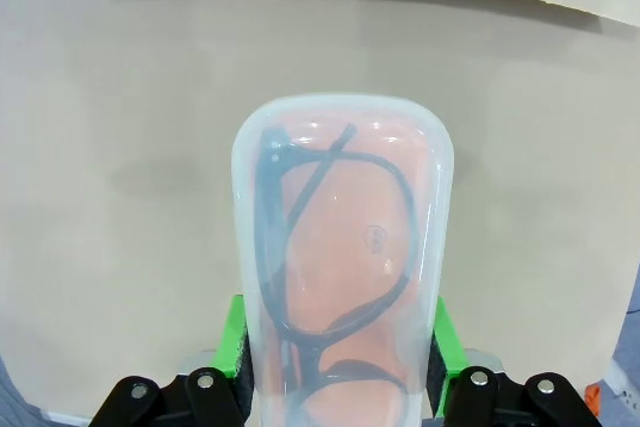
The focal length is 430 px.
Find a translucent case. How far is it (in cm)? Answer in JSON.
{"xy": [341, 177], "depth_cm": 11.0}
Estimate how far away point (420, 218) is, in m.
0.114
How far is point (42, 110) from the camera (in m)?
0.234
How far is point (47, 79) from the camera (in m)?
0.229
